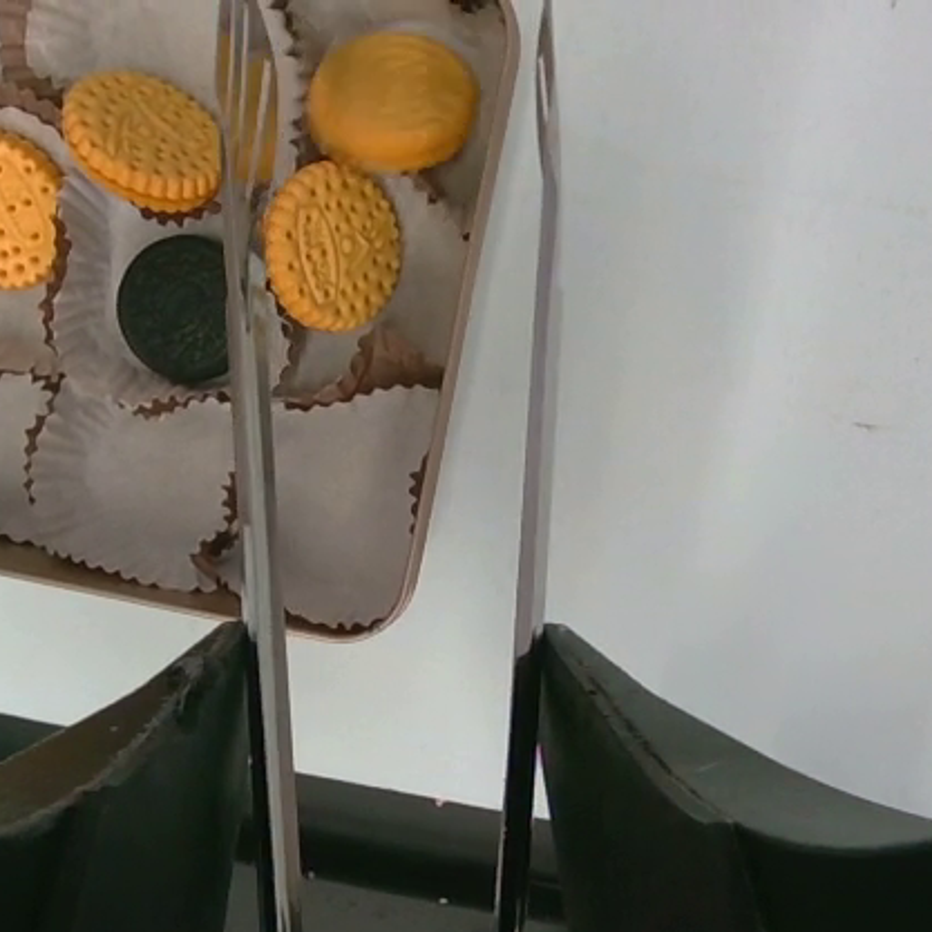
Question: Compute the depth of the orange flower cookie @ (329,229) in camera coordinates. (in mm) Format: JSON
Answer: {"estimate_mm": 252}

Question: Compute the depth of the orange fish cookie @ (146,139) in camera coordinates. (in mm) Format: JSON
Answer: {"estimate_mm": 250}

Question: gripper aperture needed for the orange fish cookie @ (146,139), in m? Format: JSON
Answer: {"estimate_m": 0.046}

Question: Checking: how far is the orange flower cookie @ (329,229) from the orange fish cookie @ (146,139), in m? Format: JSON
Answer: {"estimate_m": 0.059}

